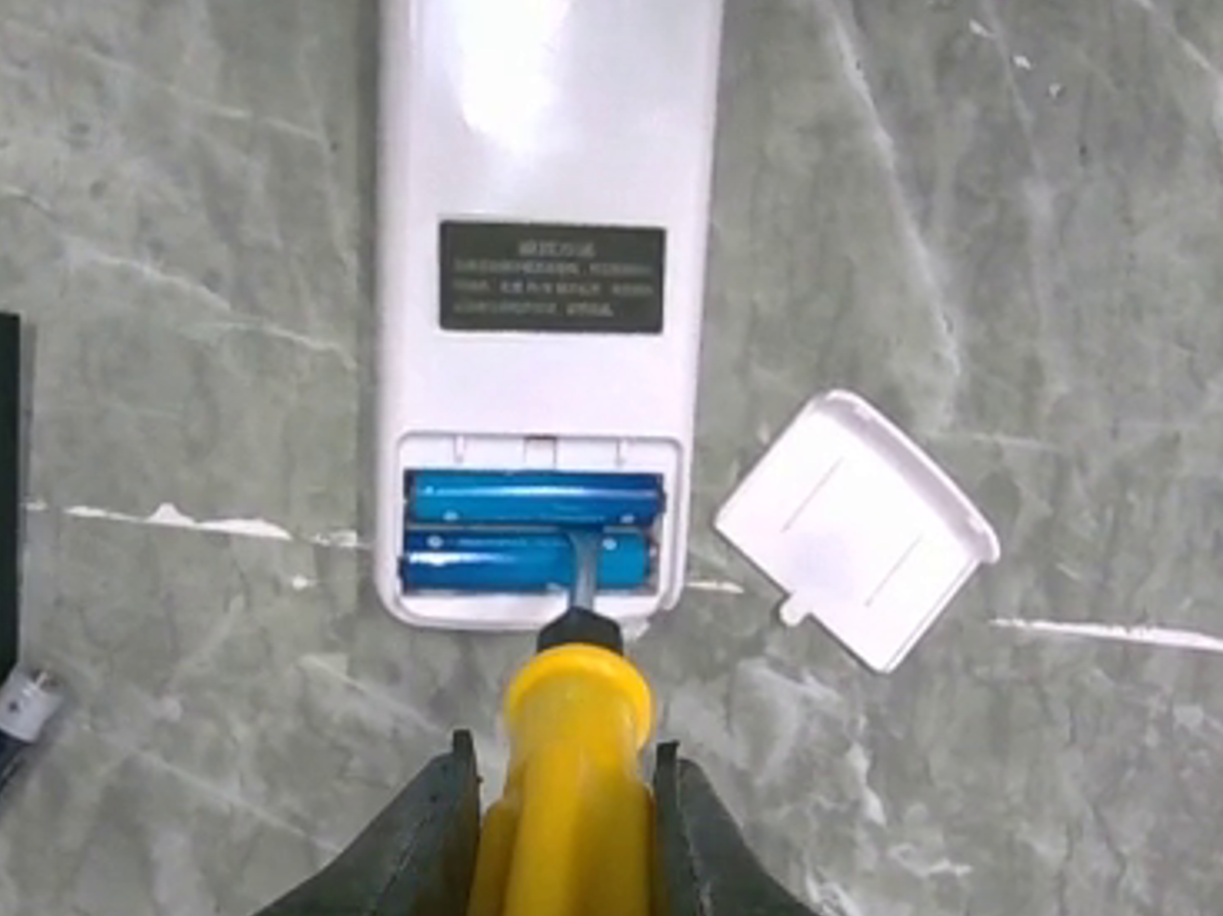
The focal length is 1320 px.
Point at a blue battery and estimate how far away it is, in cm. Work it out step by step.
Position in the image: (438, 494)
Edge pixels: (407, 496), (664, 501)
Size in pixels = sqrt((664 - 407)^2 + (501 - 496)^2) = 257 px
True size ≈ 4.4 cm
Depth = focal length * true size / size in pixels = 1320 * 4.4 / 257 = 22.6 cm
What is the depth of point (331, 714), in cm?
23.6
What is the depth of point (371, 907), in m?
0.100
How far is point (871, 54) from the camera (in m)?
0.235
